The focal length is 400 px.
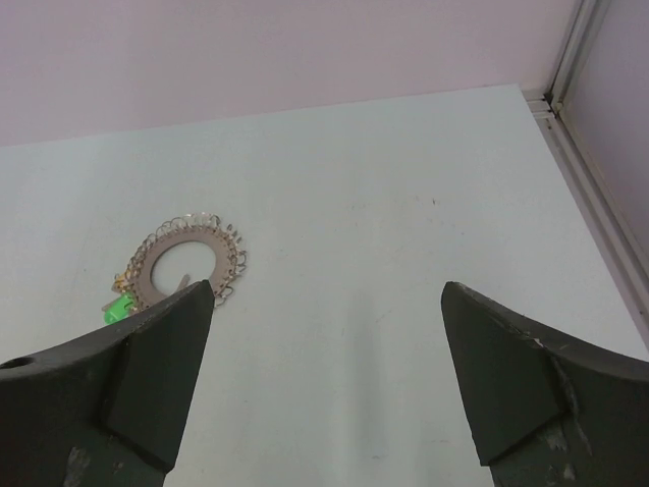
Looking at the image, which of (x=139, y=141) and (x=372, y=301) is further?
(x=139, y=141)

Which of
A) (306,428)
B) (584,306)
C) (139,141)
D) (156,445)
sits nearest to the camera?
(156,445)

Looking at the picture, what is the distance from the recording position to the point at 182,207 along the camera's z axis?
0.582 meters

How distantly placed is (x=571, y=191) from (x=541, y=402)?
0.521m

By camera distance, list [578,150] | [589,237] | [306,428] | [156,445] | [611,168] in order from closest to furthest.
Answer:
[156,445]
[306,428]
[589,237]
[611,168]
[578,150]

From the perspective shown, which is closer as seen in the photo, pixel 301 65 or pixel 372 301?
pixel 372 301

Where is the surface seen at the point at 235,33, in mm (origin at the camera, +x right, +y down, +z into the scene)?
(-126, -300, 566)

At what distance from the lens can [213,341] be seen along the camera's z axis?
0.451 m

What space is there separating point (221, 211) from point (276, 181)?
0.089 meters

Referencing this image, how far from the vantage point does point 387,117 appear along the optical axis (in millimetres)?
625

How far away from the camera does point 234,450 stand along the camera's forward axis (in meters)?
0.380

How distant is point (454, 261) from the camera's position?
0.464 m

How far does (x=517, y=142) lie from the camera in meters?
0.558

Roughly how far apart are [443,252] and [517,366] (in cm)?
39.5

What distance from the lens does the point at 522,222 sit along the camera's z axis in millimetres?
480

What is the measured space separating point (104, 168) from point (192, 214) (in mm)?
211

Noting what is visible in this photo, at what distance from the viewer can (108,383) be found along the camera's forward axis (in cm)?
8.1

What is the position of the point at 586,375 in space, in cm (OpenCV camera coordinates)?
(4.5, 2.2, 6.6)

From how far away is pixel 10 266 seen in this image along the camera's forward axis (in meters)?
0.566

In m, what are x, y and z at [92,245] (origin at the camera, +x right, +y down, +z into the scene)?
(-0.331, 0.002, 0.567)

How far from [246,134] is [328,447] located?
481 millimetres

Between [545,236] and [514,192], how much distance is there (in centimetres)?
7.6

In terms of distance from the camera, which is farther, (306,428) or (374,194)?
(374,194)
